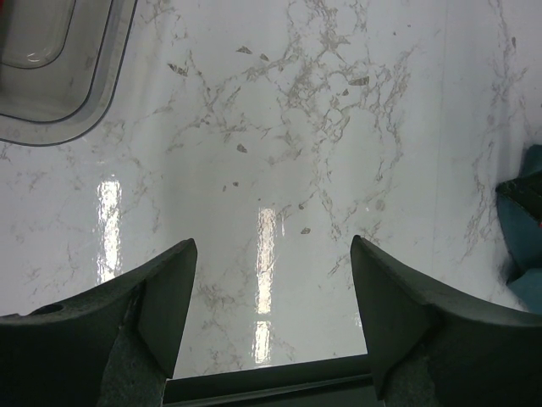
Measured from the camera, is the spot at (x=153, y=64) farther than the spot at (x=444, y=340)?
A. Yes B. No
A. Yes
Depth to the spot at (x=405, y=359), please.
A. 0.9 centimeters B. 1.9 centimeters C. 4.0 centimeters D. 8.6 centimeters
D. 8.6 centimeters
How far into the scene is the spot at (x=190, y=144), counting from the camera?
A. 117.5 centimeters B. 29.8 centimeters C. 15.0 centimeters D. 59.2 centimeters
B. 29.8 centimeters
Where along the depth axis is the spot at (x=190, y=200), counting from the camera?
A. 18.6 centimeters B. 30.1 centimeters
B. 30.1 centimeters
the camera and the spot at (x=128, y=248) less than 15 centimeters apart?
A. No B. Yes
A. No
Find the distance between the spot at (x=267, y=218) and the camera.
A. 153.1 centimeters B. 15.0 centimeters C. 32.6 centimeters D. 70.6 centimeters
C. 32.6 centimeters
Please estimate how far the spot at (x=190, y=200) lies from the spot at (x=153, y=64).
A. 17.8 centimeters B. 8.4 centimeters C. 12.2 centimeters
C. 12.2 centimeters
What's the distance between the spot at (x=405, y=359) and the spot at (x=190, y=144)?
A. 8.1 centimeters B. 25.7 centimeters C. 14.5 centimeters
B. 25.7 centimeters
